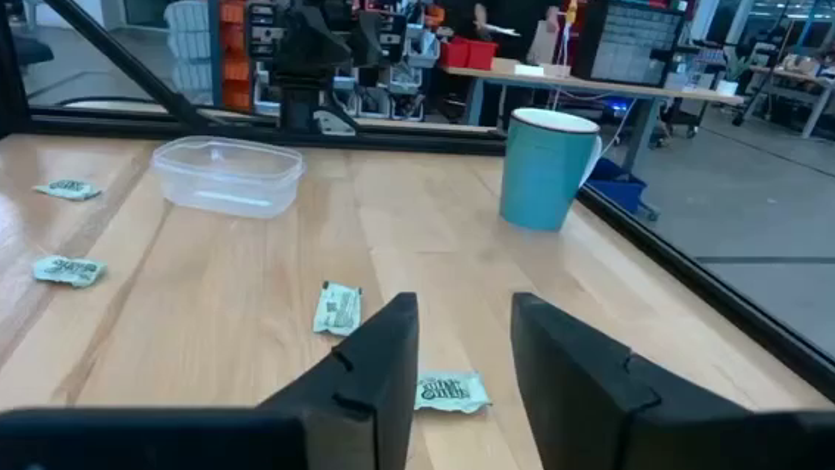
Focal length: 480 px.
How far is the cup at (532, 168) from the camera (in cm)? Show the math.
Real size ≈ 9.0 cm
Edges: (503, 162), (586, 179)
Size in the image = √((586 − 503)² + (179 − 162)²) = 85 px
Distance = focal length × real size ÷ size in the image = 480 × 9.0 ÷ 85 = 50.8 cm
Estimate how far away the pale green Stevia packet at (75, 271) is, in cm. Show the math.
Real size ≈ 5.0 cm
Edges: (32, 266), (99, 275)
Size in the image = √((99 − 32)² + (275 − 266)²) = 68 px
Distance = focal length × real size ÷ size in the image = 480 × 5.0 ÷ 68 = 35.3 cm
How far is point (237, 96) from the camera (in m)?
2.612
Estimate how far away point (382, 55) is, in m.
0.510
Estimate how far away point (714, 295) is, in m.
0.440
